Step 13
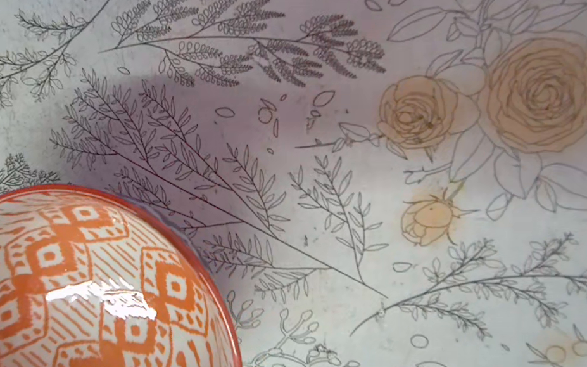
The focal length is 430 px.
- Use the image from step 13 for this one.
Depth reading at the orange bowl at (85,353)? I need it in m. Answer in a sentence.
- The camera is 0.179 m from the orange bowl at (85,353).
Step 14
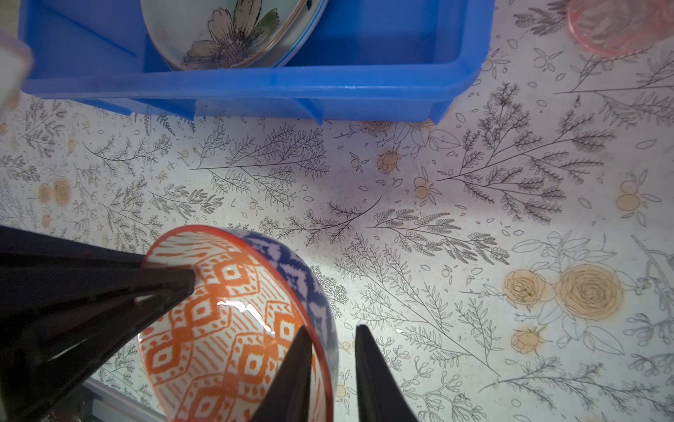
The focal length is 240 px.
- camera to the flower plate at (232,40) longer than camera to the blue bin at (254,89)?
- yes
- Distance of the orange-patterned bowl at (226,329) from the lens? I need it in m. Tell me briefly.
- Estimated at 0.152 m.
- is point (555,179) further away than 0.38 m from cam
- no
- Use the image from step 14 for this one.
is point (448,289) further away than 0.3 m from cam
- no
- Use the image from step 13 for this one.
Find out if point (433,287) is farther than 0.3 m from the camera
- no
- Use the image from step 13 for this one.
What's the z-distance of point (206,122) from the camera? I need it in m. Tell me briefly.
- Roughly 0.177 m.
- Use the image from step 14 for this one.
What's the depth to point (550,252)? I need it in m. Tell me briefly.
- Depth: 0.182 m.
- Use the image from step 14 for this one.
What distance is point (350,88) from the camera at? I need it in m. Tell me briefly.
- About 0.124 m.
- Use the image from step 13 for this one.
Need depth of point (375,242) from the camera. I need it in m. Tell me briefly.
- Close to 0.190 m.
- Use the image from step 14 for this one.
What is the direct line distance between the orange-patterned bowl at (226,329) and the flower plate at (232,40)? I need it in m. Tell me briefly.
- Looks like 0.222 m.
